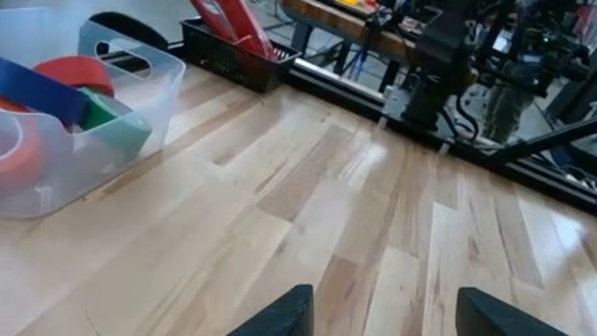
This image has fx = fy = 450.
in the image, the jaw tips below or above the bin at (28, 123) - below
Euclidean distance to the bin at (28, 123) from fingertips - 270mm
